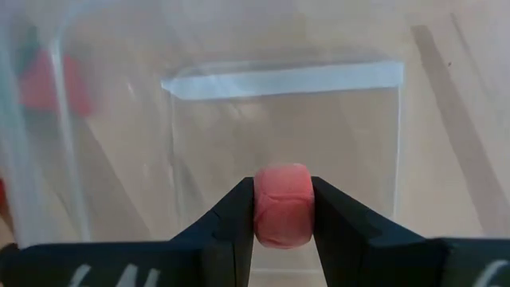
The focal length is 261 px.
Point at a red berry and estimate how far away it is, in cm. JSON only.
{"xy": [282, 205], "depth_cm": 8.6}
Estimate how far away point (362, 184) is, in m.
0.136
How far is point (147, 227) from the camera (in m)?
0.153
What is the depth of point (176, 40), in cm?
13.1
